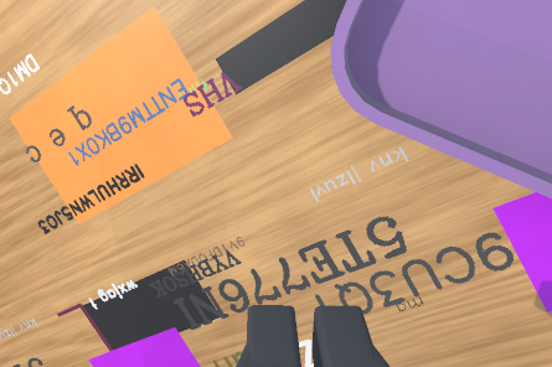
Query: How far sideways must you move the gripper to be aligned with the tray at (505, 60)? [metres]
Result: right 0.100 metres
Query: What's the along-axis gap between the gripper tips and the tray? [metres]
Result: 0.125 metres
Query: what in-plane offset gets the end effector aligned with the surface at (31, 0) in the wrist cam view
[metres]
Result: left 0.140 metres and up 0.057 metres
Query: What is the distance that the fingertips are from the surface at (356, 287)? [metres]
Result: 0.168 metres
